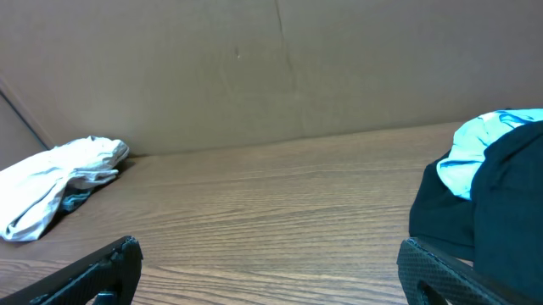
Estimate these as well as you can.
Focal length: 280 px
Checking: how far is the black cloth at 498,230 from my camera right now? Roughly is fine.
11 inches
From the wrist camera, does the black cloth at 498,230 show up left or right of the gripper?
right
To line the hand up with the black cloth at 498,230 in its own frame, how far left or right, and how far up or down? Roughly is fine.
right: 9 inches, down: 5 inches
